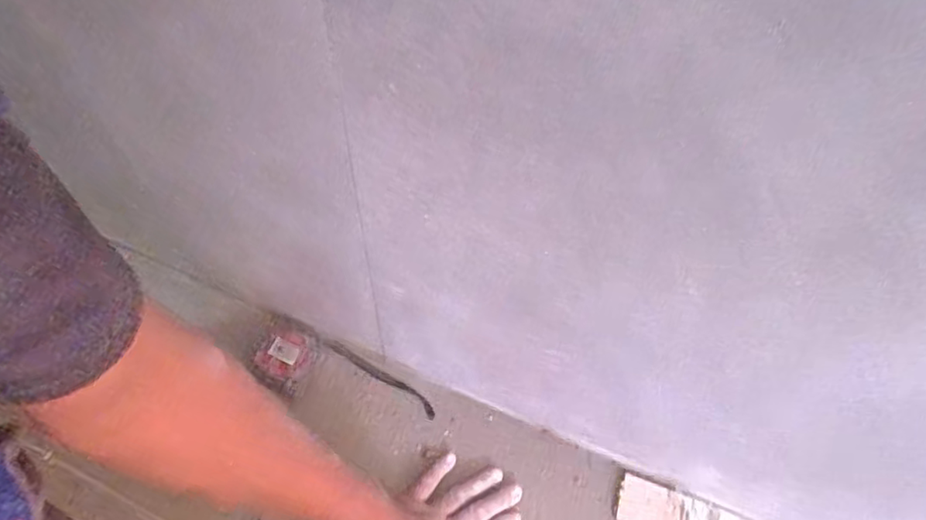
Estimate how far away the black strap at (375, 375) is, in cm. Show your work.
Opposite edges: (323, 337), (435, 415)
Real span ≈ 14.8 cm
Span in the image = √((435 - 323)² + (415 - 337)²) = 136 px
Focal length ≈ 620 px
Distance from the camera = focal length · real span / span in the image = 620 · 14.8 / 136 = 67.5 cm
